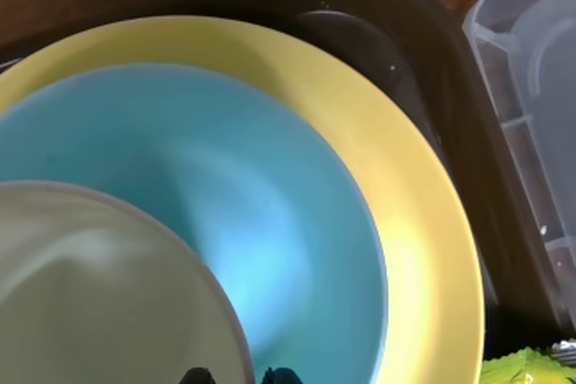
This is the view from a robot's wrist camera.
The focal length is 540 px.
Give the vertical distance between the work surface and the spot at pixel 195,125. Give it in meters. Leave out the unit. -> 0.03
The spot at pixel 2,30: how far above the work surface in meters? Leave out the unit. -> 0.00
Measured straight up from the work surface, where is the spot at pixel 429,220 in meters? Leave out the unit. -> 0.02
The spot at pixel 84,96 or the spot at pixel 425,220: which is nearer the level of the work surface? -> spot at pixel 425,220
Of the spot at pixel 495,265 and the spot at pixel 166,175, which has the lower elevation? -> spot at pixel 495,265
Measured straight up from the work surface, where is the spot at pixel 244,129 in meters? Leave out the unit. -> 0.04
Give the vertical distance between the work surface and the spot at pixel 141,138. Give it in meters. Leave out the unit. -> 0.03
